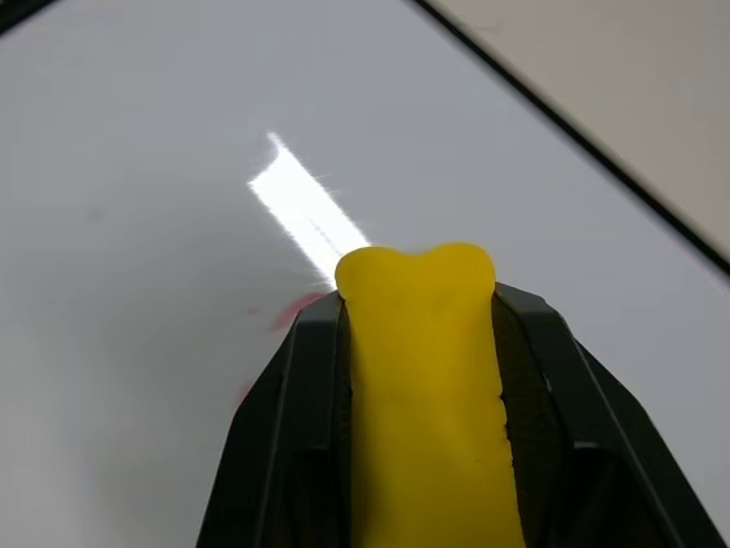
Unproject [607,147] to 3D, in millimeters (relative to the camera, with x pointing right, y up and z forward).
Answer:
(61, 32, 126)

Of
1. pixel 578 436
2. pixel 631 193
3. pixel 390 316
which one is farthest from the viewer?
pixel 631 193

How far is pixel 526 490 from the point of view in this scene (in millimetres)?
74

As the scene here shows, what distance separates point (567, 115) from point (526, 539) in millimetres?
100

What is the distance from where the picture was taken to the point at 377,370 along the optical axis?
8.7 centimetres

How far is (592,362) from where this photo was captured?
7.3 centimetres

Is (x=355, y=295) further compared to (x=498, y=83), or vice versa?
(x=498, y=83)

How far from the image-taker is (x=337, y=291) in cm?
9.8

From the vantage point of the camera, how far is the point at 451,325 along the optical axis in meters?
0.090

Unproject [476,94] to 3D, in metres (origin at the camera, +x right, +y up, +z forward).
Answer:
(0.029, 0.046, 0.130)

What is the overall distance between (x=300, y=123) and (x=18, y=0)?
9.3cm

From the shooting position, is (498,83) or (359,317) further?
(498,83)

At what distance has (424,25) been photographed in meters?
0.136

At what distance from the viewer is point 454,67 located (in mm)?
133

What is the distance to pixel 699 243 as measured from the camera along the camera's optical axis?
0.390 feet

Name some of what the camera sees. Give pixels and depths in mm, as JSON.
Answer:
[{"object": "small bright yellow eraser block", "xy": [427, 390], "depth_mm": 85}]

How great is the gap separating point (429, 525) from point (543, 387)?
0.090 ft

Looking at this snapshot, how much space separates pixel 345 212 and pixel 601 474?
8.1 cm
